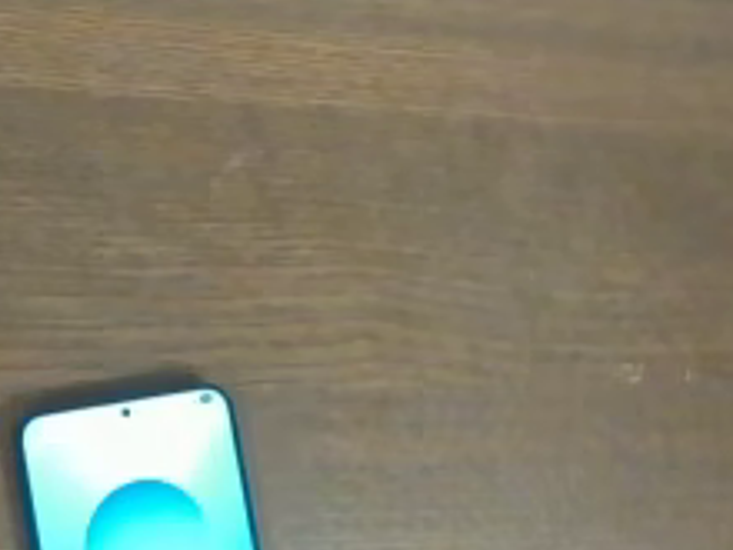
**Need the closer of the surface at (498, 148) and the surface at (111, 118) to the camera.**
The surface at (111, 118) is the nearer one.

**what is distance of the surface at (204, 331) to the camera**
The camera is 38.0 cm from the surface at (204, 331).

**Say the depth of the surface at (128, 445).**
I'd say 34.7 cm.

